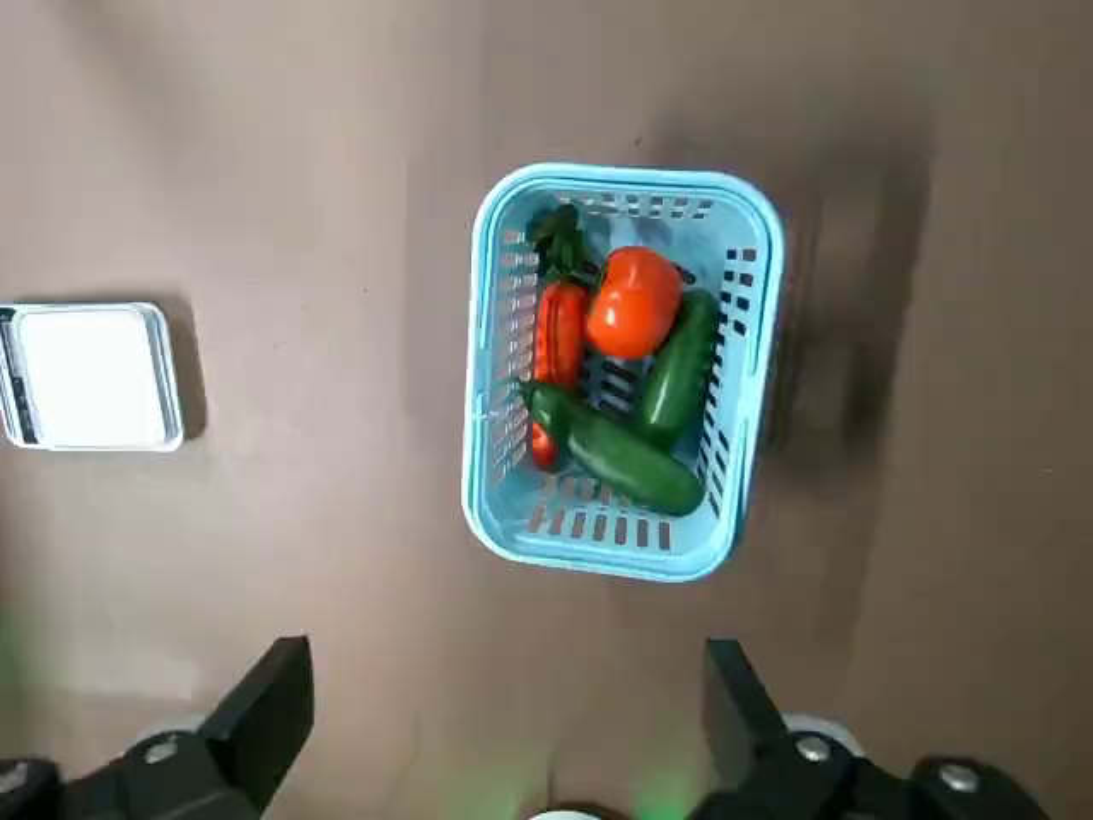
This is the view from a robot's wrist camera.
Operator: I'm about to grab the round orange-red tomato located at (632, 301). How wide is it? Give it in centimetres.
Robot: About 6.5 cm.
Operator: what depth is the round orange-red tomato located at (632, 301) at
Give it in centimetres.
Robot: Looks like 49.9 cm.
